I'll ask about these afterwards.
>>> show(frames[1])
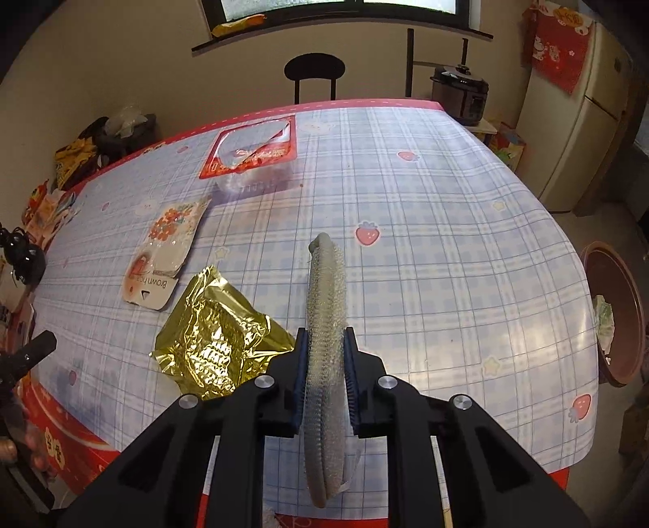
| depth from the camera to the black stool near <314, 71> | 0.728 meters. |
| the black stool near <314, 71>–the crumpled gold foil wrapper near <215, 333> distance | 0.970 meters. |
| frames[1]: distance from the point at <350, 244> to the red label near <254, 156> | 0.164 meters. |
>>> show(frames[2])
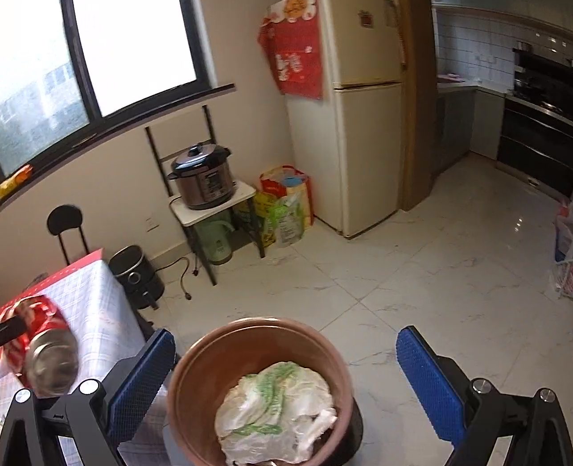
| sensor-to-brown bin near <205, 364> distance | 0.387 meters. |
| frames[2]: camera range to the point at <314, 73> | 1.148 meters. |
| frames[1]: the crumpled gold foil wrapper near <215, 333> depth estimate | 0.197 meters. |
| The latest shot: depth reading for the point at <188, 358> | 0.370 meters. |
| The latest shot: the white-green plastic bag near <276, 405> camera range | 0.346 meters. |
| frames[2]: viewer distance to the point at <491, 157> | 2.147 meters. |
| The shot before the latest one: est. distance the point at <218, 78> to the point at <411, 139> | 1.136 meters. |
